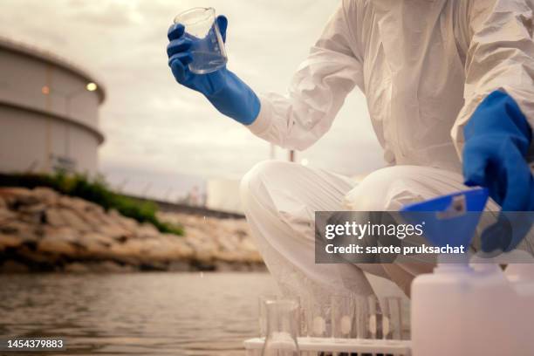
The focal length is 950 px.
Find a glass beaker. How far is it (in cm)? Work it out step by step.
Pixel: (203, 39)
Opposite edges: (194, 8), (213, 71)
Span in pixels = √((213 − 194)² + (71 − 8)²) = 66 px
Physical span ≈ 12.1 cm
Depth = focal length × physical span / span in pixels = 950 × 12.1 / 66 = 174.2 cm
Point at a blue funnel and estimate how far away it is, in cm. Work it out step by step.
Pixel: (448, 216)
Opposite edges: (407, 222), (483, 208)
Span in pixels = √((483 − 407)² + (222 − 208)²) = 77 px
Physical span ≈ 10.4 cm
Depth = focal length × physical span / span in pixels = 950 × 10.4 / 77 = 128.3 cm
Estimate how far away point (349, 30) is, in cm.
199.0
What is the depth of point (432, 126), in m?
1.769
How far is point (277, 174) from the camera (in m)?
1.862
